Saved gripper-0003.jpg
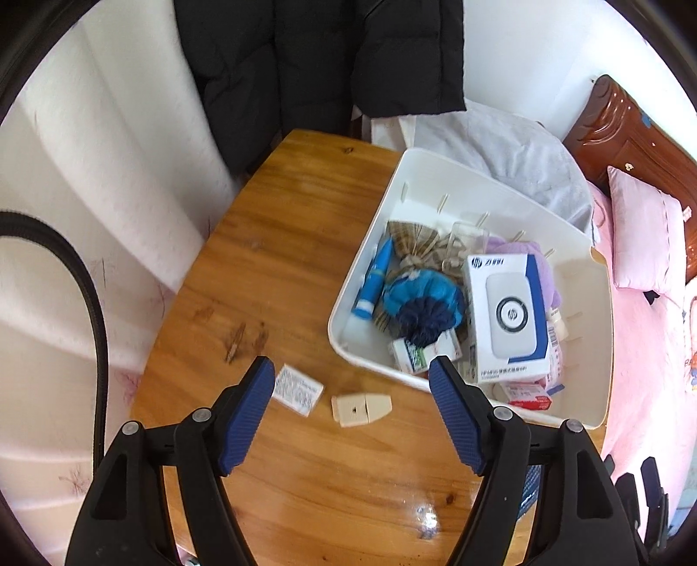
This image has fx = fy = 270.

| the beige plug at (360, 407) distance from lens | 24.8 cm |
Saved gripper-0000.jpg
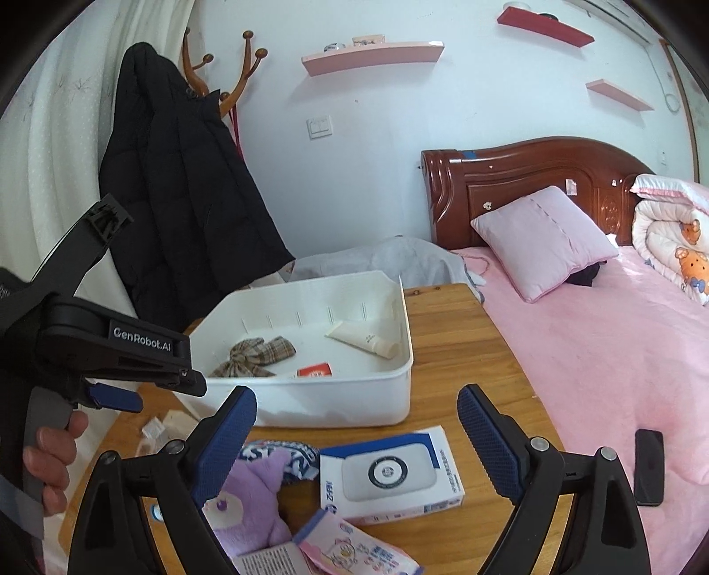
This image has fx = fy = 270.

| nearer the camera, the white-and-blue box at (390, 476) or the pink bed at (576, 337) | the white-and-blue box |
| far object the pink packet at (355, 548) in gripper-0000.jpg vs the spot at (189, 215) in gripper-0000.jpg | the spot at (189, 215) in gripper-0000.jpg |
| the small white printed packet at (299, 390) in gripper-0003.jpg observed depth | 25.6 cm |
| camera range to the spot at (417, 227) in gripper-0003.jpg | 30.5 cm |
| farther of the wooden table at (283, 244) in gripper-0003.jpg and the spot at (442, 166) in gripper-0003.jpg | the wooden table at (283, 244) in gripper-0003.jpg |
